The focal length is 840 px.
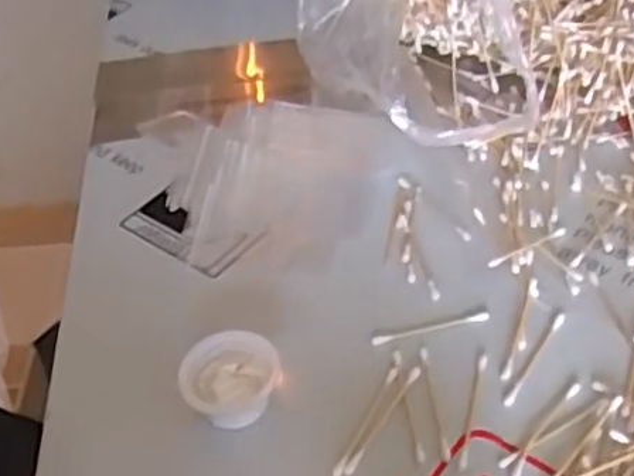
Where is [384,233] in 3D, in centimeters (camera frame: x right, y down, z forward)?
(4.5, -0.3, 55.6)

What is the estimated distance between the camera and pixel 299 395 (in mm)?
473

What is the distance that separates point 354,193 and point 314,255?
0.06 metres

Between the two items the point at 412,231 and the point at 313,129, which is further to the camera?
the point at 313,129

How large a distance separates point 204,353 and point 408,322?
123mm

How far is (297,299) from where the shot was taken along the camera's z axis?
0.53 metres

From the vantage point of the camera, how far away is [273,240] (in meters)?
0.56

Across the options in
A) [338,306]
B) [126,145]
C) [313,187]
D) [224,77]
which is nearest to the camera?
[338,306]

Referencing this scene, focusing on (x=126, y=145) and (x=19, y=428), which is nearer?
(x=19, y=428)

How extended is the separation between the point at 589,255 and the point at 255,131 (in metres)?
0.26

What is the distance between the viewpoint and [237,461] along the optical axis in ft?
1.50

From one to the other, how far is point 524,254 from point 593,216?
2.66 inches

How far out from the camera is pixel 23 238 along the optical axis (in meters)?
1.25

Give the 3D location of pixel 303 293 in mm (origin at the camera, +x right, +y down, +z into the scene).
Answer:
(-8, 35, 535)

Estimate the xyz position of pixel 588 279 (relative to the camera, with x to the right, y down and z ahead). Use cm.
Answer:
(16.9, 2.6, 51.7)

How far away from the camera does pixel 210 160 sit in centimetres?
61.8

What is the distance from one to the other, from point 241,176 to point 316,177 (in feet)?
0.18

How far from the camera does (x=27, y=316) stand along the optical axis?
122.9 cm

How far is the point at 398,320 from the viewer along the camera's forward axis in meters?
0.51

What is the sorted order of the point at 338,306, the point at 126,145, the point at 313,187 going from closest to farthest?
the point at 338,306, the point at 313,187, the point at 126,145

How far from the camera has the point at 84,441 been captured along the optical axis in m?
0.47

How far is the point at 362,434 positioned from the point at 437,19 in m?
0.34

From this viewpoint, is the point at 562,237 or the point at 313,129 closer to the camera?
the point at 562,237
